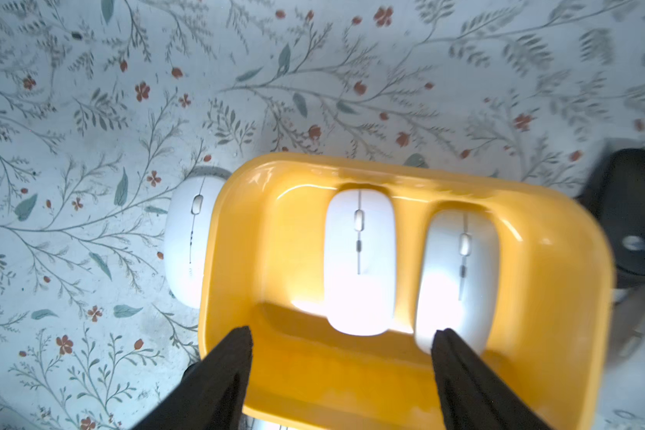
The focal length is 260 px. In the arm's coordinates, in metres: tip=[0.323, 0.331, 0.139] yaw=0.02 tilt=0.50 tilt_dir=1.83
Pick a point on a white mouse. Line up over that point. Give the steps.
White mouse: pixel (358, 263)
Going straight down, the gripper lands at: (364, 267)
Offset right in the image ~ -0.005 m
Offset up in the image ~ 0.003 m
Image right, in the arm's axes = (cos(yaw), sin(yaw)) = (cos(0.02), sin(0.02)) = (1.000, 0.020)
Image up, in the arm's axes = (-sin(yaw), cos(yaw)) = (-0.020, 1.000)
Move = offset right * image right + offset up * image up = -0.005 * (1.000, 0.020) + 0.003 * (-0.020, 1.000) = (-0.005, 0.003) m
New position = tip + move = (0.323, 0.331) + (-0.005, 0.003) = (0.318, 0.334) m
Distance to move = sqrt((-0.005)**2 + 0.003**2) = 0.006 m
Already lined up (within 0.02 m)? 0.006 < 0.02, so yes
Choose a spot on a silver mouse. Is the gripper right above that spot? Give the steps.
Silver mouse: pixel (457, 275)
Going straight down, the gripper lands at: (364, 267)
Offset right in the image ~ 0.070 m
Offset up in the image ~ -0.003 m
Image right, in the arm's axes = (cos(yaw), sin(yaw)) = (cos(0.02), sin(0.02)) = (1.000, 0.020)
Image up, in the arm's axes = (-sin(yaw), cos(yaw)) = (-0.020, 1.000)
Move = offset right * image right + offset up * image up = 0.070 * (1.000, 0.020) + (-0.003) * (-0.020, 1.000) = (0.070, -0.002) m
New position = tip + move = (0.323, 0.331) + (0.070, -0.002) = (0.393, 0.329) m
Distance to move = sqrt(0.070**2 + (-0.002)**2) = 0.070 m
Lined up (within 0.02 m)? 0.070 >= 0.02, so no
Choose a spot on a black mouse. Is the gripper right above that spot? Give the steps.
Black mouse: pixel (639, 216)
Going straight down, the gripper lands at: (364, 267)
Offset right in the image ~ 0.196 m
Offset up in the image ~ 0.039 m
Image right, in the arm's axes = (cos(yaw), sin(yaw)) = (cos(0.02), sin(0.02)) = (1.000, 0.020)
Image up, in the arm's axes = (-sin(yaw), cos(yaw)) = (-0.020, 1.000)
Move = offset right * image right + offset up * image up = 0.196 * (1.000, 0.020) + 0.039 * (-0.020, 1.000) = (0.195, 0.043) m
New position = tip + move = (0.323, 0.331) + (0.195, 0.043) = (0.518, 0.374) m
Distance to move = sqrt(0.195**2 + 0.043**2) = 0.200 m
Lined up (within 0.02 m)? 0.200 >= 0.02, so no
